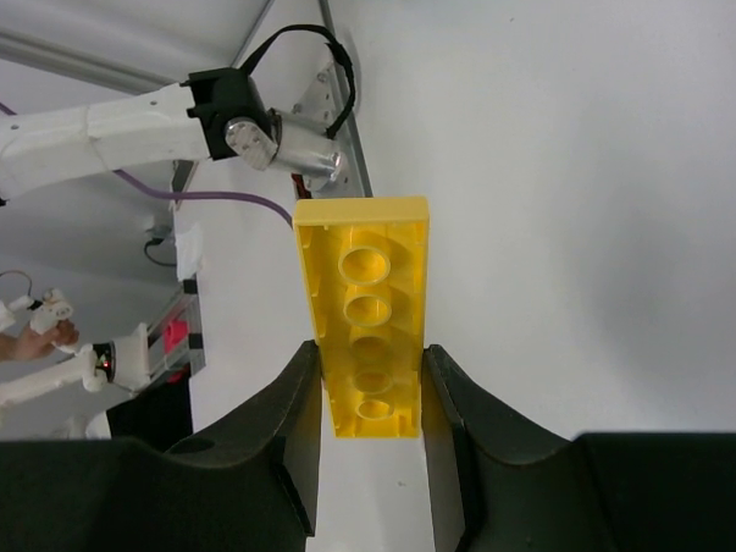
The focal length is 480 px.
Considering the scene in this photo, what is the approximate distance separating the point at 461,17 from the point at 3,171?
0.435m

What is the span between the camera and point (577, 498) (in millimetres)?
43

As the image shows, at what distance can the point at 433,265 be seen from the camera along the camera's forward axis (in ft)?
1.461

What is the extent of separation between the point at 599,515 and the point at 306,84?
664 millimetres

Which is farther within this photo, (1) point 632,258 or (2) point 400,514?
(2) point 400,514

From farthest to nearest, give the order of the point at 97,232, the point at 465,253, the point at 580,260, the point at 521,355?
the point at 97,232 > the point at 465,253 > the point at 521,355 > the point at 580,260

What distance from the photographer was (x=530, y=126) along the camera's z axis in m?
0.370

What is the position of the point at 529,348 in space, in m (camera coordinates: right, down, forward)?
(0.123, 0.055, 0.362)

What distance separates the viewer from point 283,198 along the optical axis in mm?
671

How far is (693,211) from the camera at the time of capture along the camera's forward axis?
0.278 m

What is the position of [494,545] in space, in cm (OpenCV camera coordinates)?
(1.7, 3.6, 6.3)

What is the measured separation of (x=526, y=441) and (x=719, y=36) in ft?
1.037

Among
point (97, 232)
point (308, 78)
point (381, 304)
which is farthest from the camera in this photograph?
point (97, 232)

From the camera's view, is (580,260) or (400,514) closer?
(580,260)

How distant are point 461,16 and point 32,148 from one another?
0.403 m

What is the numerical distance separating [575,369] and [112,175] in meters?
1.140

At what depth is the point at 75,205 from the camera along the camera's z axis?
3.874ft

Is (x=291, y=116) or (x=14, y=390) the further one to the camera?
(x=14, y=390)

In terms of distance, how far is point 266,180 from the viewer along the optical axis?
0.715m

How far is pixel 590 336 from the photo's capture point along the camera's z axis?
1.064 ft

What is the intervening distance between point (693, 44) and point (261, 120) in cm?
36.5

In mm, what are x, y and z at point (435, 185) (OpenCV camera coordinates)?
(63, -85, 449)

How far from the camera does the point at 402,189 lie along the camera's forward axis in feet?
1.593
